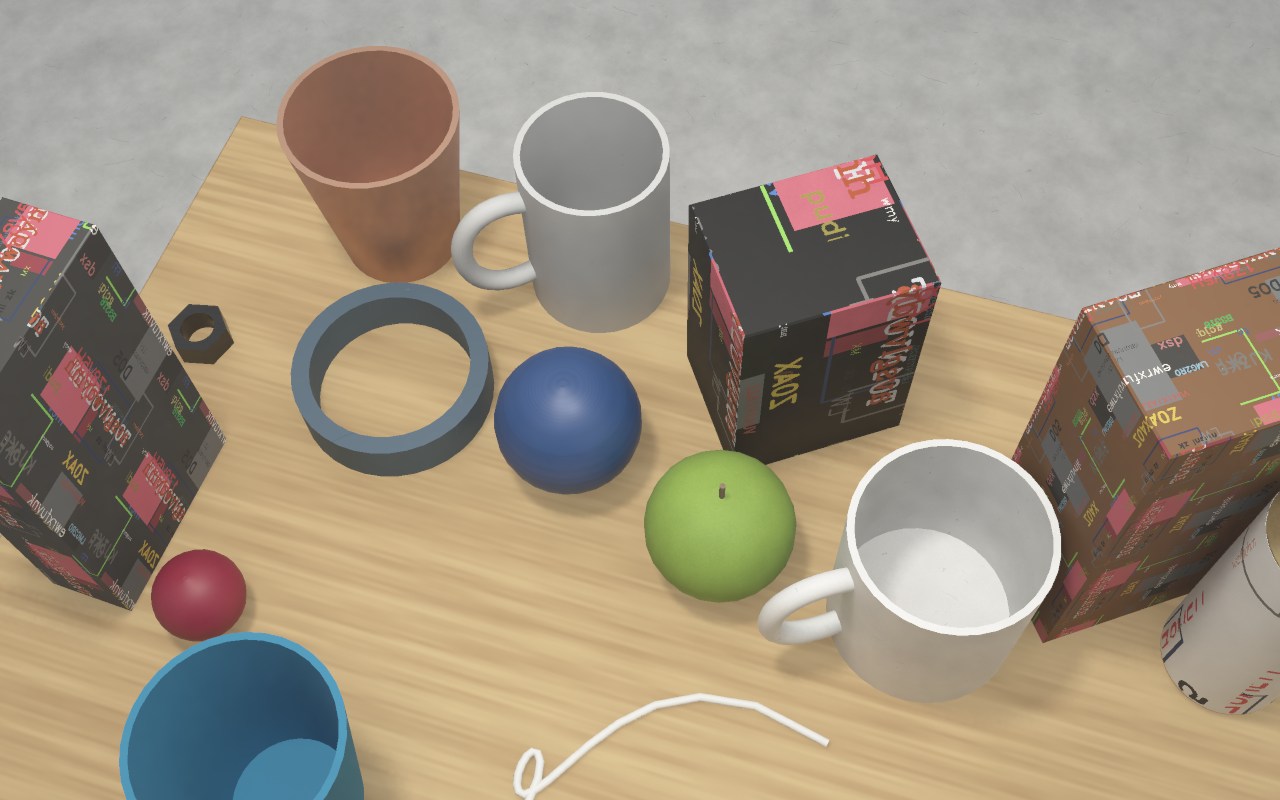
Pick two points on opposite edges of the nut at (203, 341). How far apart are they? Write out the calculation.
Physical size ≈ 3.3 cm
Endpoints: (189, 304), (212, 363)
Apparent size = √((212 − 189)² + (363 − 304)²) = 63 px
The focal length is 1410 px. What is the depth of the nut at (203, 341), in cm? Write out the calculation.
Depth = focal length × physical size ÷ apparent size = 1410 × 3.3 ÷ 63 = 73.9 cm
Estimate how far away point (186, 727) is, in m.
0.545
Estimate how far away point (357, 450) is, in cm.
64.3
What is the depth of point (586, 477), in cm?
61.7
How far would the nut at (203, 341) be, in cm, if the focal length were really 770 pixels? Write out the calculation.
Depth = focal length × physical size ÷ apparent size = 770 × 3.3 ÷ 63 = 40.3 cm
